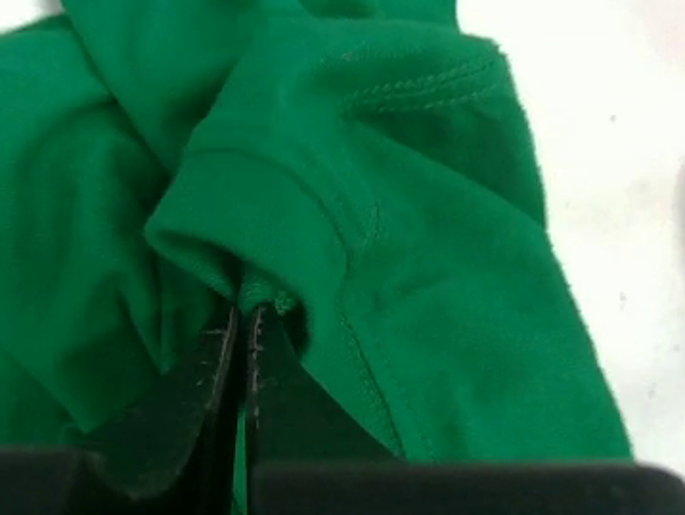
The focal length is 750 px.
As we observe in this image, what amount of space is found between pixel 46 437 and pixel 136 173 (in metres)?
0.067

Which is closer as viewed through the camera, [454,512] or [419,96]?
[454,512]

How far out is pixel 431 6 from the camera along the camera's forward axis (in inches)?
8.78

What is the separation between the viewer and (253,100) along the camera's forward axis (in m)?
0.159

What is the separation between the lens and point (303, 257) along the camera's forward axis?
150 millimetres

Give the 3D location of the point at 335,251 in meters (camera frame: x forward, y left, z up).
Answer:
(0.158, 0.002, 0.001)

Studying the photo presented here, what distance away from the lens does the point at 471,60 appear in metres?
0.192

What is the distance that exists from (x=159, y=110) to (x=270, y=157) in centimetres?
3.9

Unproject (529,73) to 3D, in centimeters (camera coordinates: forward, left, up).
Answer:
(25.4, -6.2, 6.2)

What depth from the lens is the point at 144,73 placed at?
176 millimetres

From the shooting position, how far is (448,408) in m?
0.190

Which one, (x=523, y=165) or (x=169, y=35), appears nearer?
(x=169, y=35)

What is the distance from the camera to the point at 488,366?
0.193 metres

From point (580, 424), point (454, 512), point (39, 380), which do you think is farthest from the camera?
point (580, 424)

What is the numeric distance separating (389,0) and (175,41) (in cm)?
6.7

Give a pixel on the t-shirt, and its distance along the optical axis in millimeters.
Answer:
[383, 152], 184 millimeters

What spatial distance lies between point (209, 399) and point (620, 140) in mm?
225

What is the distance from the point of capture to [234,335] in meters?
0.131
